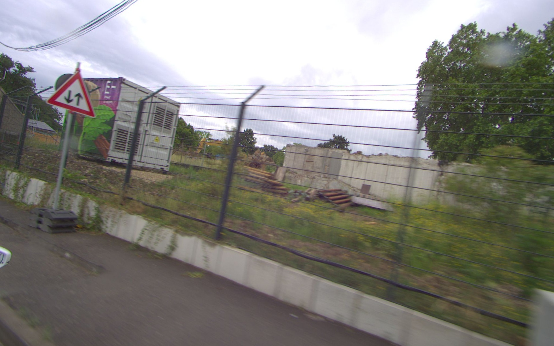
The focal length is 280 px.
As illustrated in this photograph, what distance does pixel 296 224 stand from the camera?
5456 mm

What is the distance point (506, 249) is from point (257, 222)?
4.08 m

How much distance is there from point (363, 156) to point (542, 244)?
575 inches

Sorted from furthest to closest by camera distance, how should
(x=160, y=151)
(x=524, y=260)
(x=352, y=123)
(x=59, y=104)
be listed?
(x=160, y=151), (x=59, y=104), (x=524, y=260), (x=352, y=123)

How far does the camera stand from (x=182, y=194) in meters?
6.52

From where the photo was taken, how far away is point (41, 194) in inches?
262

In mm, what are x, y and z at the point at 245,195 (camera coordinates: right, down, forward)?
(-848, 387, 7491)

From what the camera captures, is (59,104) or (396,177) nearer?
(59,104)

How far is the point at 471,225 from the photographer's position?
5.48 meters

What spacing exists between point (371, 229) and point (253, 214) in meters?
2.41

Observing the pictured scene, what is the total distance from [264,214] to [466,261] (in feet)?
12.1

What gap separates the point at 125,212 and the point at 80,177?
11.6 ft

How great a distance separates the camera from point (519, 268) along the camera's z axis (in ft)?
13.2

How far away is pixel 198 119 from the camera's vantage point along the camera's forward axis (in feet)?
15.4

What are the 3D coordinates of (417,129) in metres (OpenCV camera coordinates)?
(1.49, -0.53, 3.06)

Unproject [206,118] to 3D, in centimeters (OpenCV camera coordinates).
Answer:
(-119, -98, 468)

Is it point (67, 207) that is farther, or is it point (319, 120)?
point (67, 207)

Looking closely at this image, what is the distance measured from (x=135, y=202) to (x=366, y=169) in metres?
15.2

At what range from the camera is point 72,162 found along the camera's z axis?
8.63m

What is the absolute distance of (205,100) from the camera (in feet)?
16.4

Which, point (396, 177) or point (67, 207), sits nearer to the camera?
point (67, 207)

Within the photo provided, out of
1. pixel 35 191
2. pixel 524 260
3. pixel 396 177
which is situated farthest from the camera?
pixel 396 177

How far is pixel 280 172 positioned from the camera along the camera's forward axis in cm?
1781
